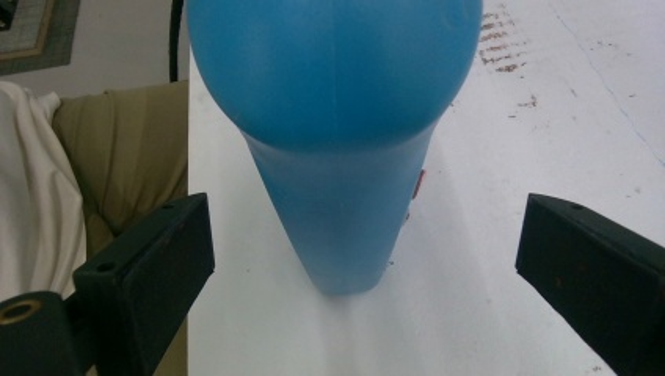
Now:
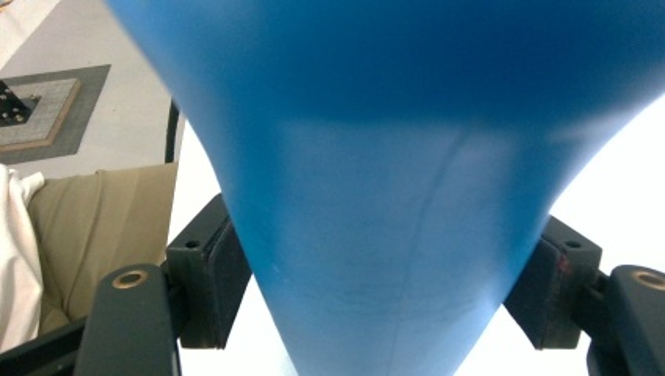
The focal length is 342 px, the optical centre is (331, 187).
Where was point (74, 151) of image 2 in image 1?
[67, 61]
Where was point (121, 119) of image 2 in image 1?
[110, 26]
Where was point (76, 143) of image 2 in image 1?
[66, 52]
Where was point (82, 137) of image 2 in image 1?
[71, 45]
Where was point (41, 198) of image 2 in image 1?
[61, 117]
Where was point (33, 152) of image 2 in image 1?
[25, 62]
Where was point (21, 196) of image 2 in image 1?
[44, 116]
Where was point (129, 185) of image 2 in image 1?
[139, 105]
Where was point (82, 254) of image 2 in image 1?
[107, 168]
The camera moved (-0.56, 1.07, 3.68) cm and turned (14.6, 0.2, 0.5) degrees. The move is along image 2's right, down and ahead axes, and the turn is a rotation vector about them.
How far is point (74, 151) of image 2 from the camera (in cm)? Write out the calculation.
Same point in image 1: (67, 61)
Lens distortion: small
With the camera's turn undone = (67, 61) rotated by (-14.6, -0.2, -0.5) degrees = (79, 155)
Parallax in x = 79 − 74 = 5 px, too small to triangulate
Depth ≈ 124.1 cm
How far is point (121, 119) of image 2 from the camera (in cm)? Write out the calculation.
Same point in image 1: (110, 26)
Lens distortion: small
With the camera's turn undone = (110, 26) rotated by (-14.6, -0.2, -0.5) degrees = (125, 124)
Parallax in y = 124 − 119 = 5 px, too small to triangulate
Depth ≈ 136.1 cm
